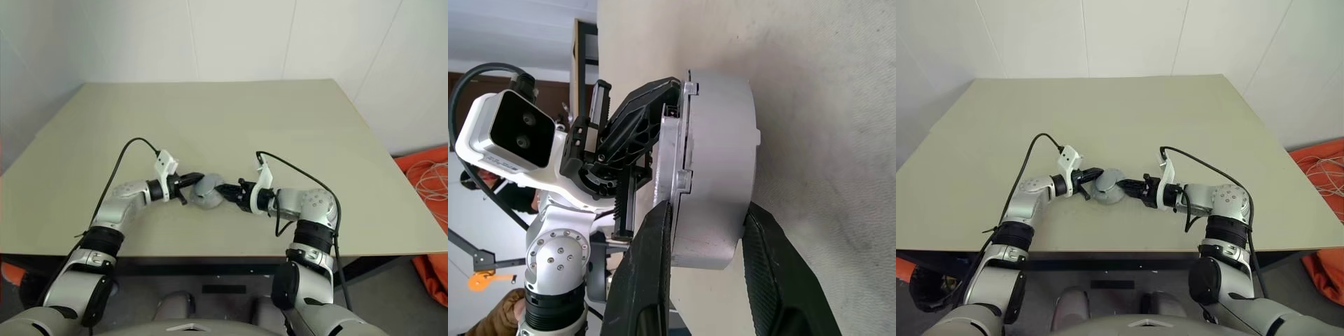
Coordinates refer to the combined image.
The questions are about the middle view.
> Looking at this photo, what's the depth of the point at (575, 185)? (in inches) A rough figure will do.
7 in
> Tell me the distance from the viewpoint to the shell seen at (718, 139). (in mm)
86 mm
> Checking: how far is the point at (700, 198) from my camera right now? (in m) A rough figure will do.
0.09 m
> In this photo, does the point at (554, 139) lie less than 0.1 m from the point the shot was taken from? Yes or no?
No
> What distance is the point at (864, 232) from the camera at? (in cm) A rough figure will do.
9 cm
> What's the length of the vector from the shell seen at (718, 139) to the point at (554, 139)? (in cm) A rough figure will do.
13 cm
